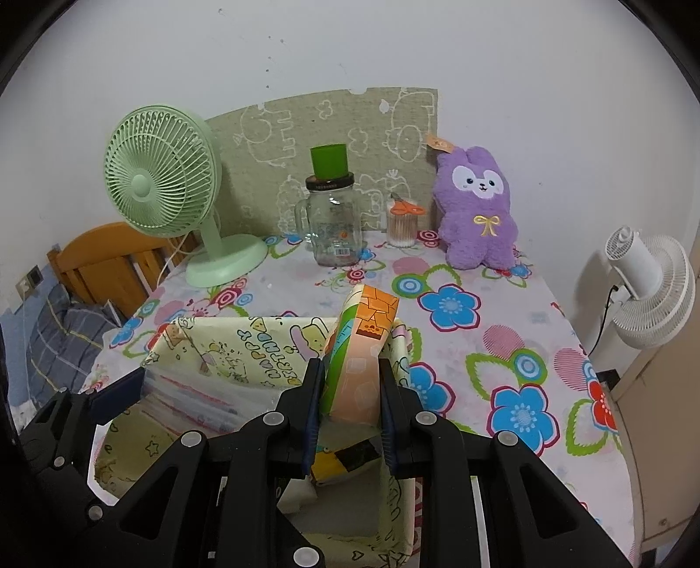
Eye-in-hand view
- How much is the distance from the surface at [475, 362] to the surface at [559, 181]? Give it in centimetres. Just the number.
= 46.6
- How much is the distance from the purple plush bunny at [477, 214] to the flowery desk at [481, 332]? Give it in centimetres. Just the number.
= 18.4
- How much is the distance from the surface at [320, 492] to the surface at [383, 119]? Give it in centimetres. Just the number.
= 52.4
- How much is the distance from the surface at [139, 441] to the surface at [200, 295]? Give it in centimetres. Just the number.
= 31.2
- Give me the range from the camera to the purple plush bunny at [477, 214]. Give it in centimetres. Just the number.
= 35.8
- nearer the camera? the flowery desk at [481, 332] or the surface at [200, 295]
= flowery desk at [481, 332]
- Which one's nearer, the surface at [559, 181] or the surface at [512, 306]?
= surface at [512, 306]
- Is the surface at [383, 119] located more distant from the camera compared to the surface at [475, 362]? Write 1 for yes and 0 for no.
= 1
